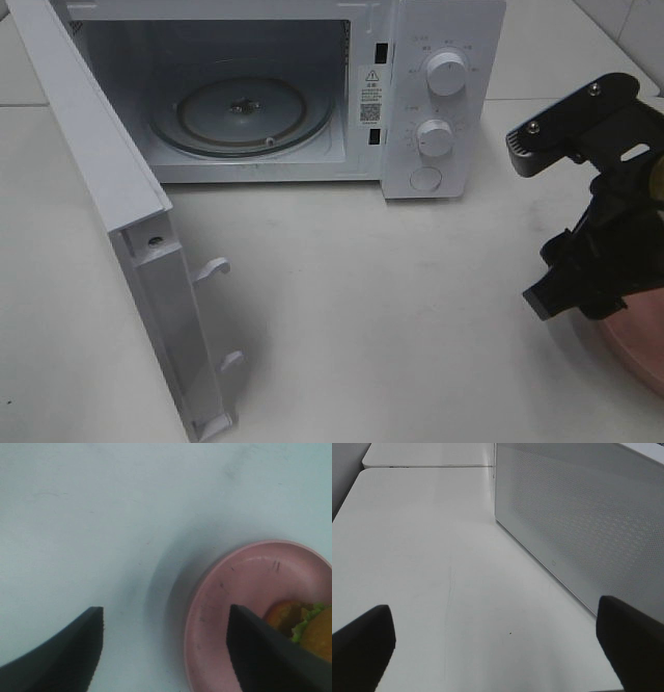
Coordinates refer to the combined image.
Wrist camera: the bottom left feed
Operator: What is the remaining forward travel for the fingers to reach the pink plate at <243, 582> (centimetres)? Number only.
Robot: 14.0
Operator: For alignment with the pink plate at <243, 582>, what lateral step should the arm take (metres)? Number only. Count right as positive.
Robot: +0.084
